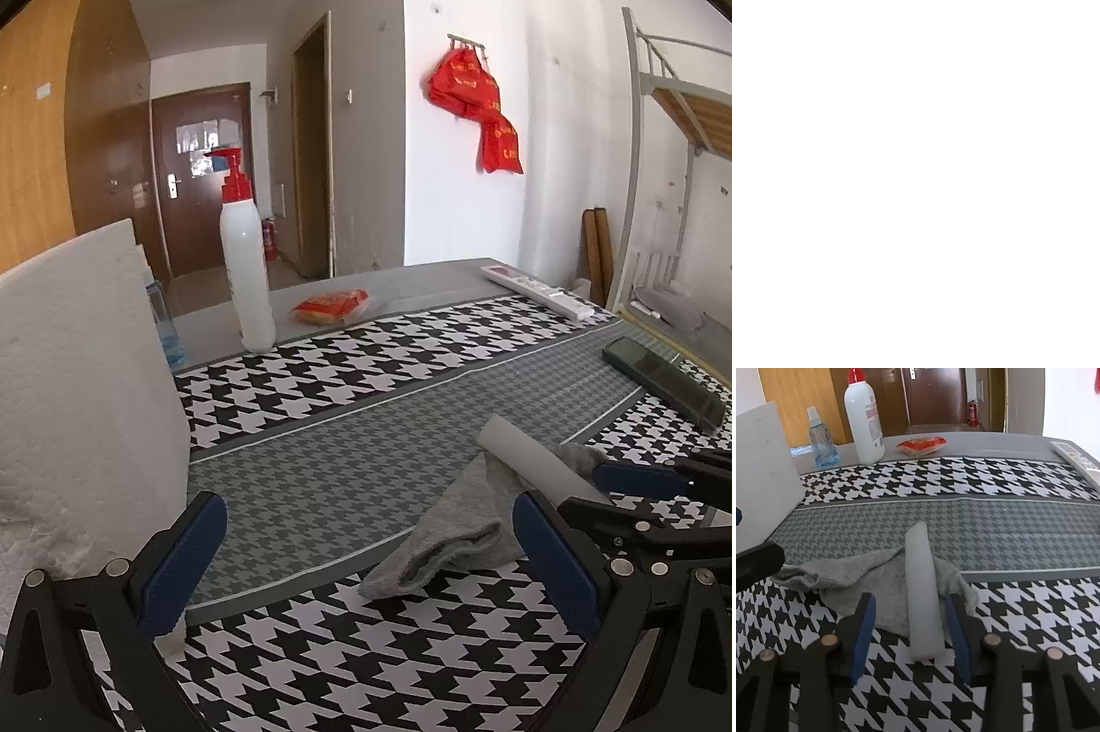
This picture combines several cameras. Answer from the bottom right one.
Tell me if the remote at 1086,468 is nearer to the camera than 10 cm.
no
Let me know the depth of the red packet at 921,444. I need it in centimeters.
32.7 cm
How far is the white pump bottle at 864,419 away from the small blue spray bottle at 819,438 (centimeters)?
11.3 cm
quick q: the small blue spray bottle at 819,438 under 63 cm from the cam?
yes
